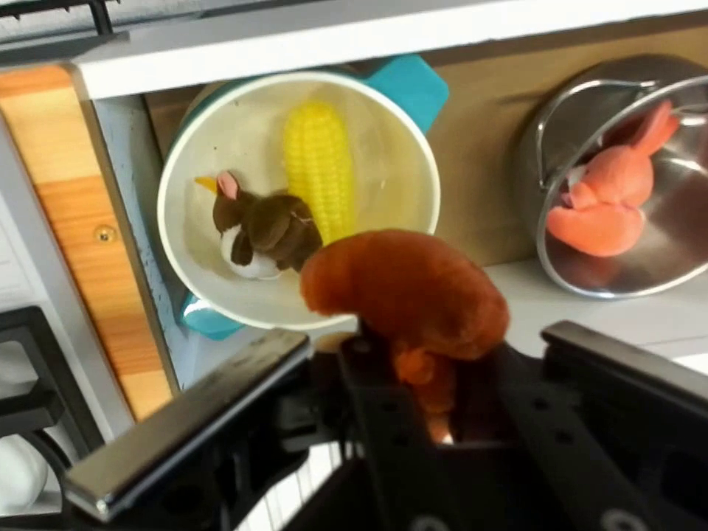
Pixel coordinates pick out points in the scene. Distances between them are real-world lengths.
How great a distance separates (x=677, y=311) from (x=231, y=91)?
256mm

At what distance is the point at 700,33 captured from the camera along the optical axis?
0.28 metres

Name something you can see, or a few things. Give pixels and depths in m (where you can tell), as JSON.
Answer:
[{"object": "orange-brown plush toy", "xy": [411, 287]}, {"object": "coral-pink plush", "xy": [616, 185], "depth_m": 0.292}, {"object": "white bowl", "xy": [383, 178], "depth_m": 0.268}, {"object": "yellow corn cob", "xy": [320, 165], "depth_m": 0.254}, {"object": "brown-and-white plush", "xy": [276, 225], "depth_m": 0.249}, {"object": "metal pot", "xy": [698, 214], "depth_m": 0.305}]

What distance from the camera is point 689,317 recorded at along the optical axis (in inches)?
11.80

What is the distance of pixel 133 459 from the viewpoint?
0.09 metres

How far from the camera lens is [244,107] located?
25.6cm

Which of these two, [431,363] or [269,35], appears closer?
[431,363]

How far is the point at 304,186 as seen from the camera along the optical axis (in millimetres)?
258

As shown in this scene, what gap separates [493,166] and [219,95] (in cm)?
16.3

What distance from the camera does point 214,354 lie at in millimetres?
272

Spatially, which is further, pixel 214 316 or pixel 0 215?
pixel 214 316

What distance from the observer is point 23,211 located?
17.6cm

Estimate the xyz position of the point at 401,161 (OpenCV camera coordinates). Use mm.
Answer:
(21, -48, 249)

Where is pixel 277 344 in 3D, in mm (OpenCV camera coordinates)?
(-18, 19, 129)

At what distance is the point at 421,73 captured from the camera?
0.21 m

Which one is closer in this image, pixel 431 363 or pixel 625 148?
pixel 431 363

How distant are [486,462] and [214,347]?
0.672ft

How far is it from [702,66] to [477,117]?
9.9 centimetres
